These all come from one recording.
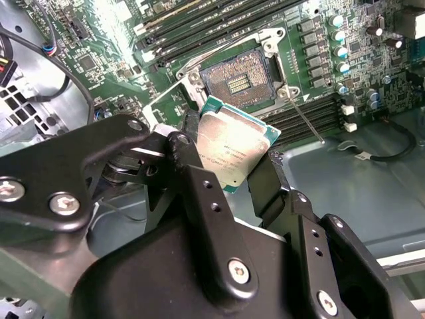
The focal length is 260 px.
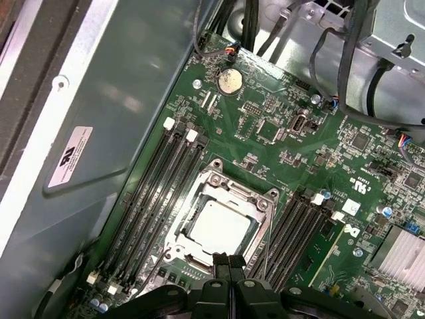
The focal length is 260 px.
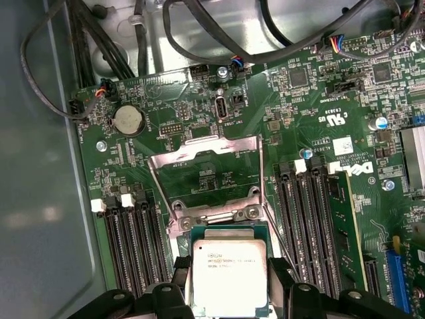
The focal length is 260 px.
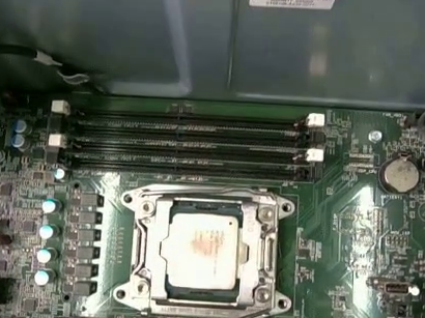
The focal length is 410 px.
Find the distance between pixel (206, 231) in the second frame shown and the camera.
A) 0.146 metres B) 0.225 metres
B) 0.225 metres
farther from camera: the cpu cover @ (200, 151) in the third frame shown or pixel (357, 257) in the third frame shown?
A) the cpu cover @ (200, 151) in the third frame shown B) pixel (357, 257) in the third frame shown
A) the cpu cover @ (200, 151) in the third frame shown
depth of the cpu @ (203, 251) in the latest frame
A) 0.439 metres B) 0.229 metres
B) 0.229 metres
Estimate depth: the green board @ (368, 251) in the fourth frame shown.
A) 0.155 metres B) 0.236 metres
B) 0.236 metres
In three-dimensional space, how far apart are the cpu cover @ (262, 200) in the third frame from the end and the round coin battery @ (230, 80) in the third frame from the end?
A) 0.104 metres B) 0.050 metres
A) 0.104 metres
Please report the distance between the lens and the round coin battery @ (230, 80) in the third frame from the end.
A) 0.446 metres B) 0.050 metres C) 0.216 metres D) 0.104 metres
C) 0.216 metres
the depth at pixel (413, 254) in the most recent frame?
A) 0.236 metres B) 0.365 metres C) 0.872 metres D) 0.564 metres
A) 0.236 metres
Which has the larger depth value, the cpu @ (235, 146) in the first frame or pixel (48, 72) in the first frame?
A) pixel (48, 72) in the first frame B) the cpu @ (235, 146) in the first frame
A) pixel (48, 72) in the first frame
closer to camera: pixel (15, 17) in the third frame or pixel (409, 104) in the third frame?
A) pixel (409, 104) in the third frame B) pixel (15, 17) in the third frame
B) pixel (15, 17) in the third frame
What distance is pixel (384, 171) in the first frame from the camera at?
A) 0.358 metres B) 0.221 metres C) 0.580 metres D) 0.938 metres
B) 0.221 metres
